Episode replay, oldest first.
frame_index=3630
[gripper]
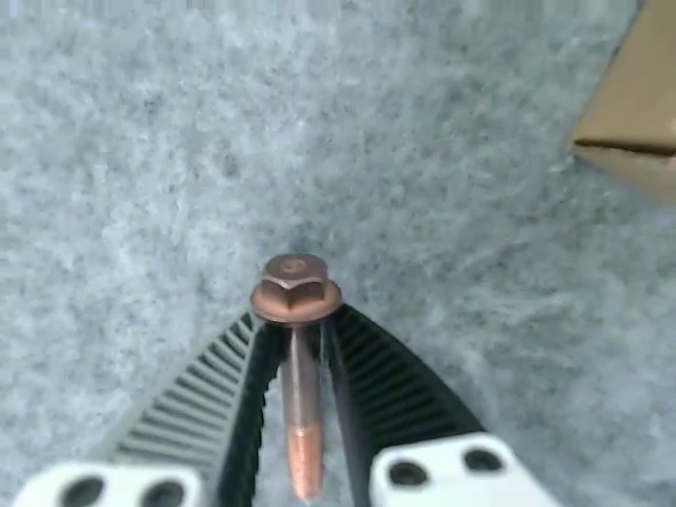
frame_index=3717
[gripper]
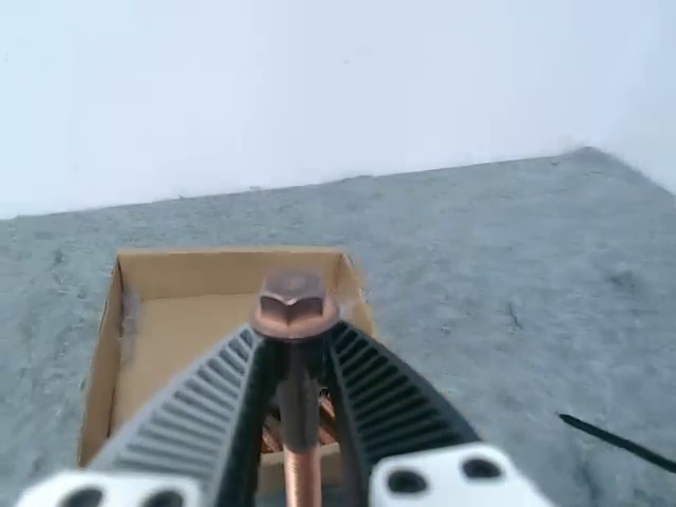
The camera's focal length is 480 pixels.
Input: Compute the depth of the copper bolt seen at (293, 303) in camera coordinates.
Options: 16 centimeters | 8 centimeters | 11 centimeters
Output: 11 centimeters
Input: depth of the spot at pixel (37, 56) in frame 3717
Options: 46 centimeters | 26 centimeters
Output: 46 centimeters
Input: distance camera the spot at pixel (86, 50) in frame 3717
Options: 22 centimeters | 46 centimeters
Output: 46 centimeters
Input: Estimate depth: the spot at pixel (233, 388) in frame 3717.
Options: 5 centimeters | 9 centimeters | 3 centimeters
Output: 9 centimeters
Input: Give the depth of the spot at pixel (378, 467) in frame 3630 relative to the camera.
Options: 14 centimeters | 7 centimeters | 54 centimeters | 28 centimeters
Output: 7 centimeters
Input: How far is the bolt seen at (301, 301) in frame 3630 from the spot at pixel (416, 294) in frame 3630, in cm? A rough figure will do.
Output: 4 centimeters
